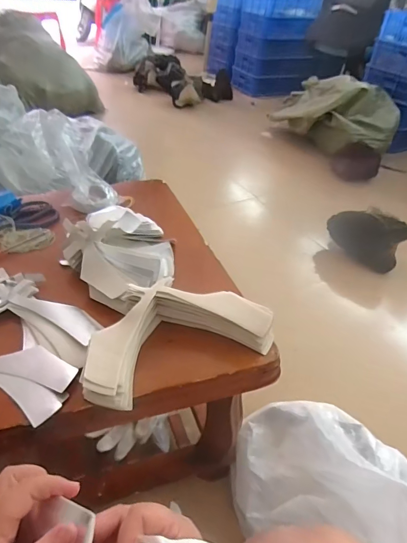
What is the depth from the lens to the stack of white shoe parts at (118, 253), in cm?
72.1
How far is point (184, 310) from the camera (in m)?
0.564
